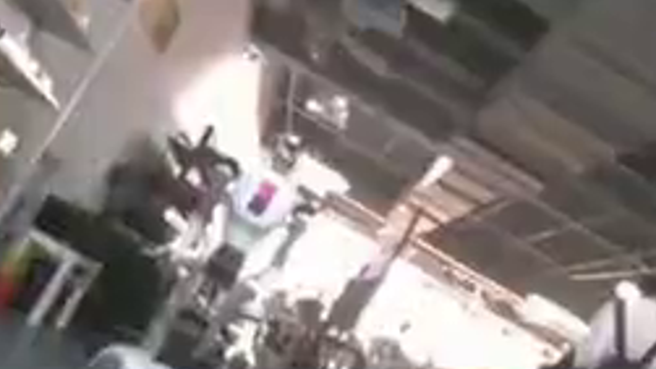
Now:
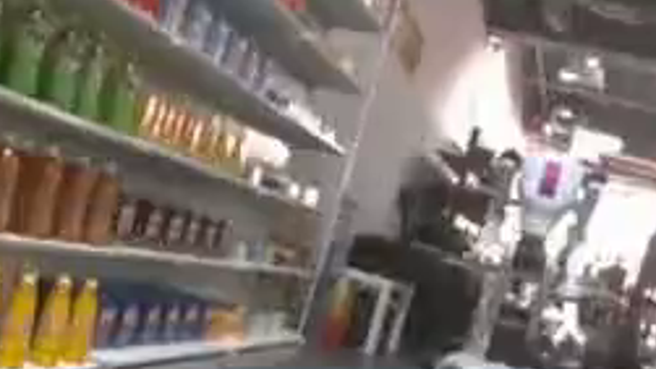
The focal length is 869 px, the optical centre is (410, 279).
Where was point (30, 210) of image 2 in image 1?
out of view
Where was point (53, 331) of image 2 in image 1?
out of view
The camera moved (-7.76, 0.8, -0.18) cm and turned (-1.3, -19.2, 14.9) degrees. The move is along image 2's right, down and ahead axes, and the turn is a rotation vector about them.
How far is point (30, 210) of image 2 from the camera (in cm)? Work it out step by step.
Match in image 1: out of view, so can't triangulate
Depth by eye ≈ 192.1 cm
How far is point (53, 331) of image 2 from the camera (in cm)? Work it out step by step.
Match in image 1: out of view, so can't triangulate
Depth by eye ≈ 225.9 cm
